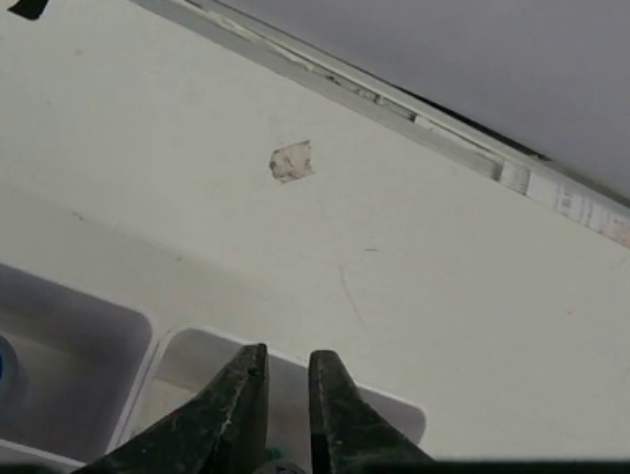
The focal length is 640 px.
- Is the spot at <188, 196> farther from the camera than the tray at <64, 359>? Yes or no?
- yes
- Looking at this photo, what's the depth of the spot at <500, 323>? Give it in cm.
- 40.2 centimetres
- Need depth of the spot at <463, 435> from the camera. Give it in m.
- 0.369 metres
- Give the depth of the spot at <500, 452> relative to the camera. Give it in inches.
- 14.8 inches
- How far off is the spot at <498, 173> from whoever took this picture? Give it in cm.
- 45.0 centimetres
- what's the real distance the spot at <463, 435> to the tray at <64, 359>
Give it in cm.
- 22.6 centimetres
